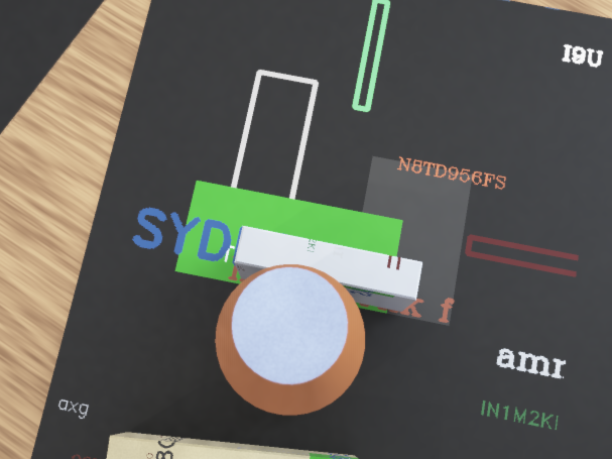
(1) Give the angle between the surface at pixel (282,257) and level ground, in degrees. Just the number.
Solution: 0
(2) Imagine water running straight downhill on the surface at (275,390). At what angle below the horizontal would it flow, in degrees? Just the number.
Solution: 70
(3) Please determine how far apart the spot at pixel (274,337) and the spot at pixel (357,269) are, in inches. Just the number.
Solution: 5
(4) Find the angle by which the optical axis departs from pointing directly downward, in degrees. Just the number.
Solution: 12
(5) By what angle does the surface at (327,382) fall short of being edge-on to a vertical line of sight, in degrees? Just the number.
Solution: 20
